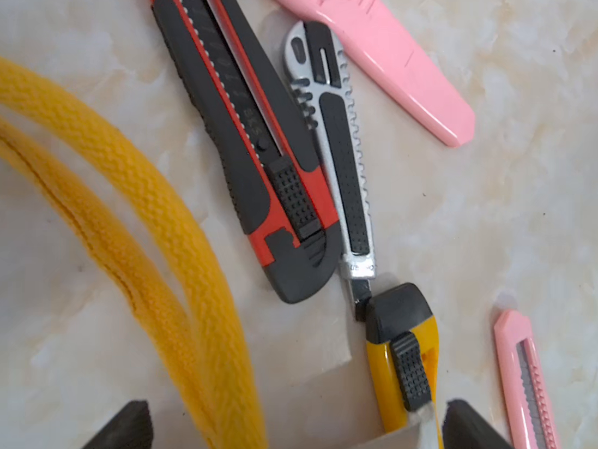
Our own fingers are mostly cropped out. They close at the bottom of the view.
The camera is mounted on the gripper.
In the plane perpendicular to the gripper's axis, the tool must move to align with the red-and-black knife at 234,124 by 25 mm left and 53 mm up.
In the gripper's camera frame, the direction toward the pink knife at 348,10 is up.
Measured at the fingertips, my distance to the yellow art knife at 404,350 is 85 mm.
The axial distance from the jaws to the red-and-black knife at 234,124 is 81 mm.
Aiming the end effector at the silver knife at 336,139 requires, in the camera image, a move up.
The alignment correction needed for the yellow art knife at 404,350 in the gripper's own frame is 47 mm right and 37 mm down.
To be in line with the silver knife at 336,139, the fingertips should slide 16 mm right.
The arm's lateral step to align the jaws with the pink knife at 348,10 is 22 mm right.
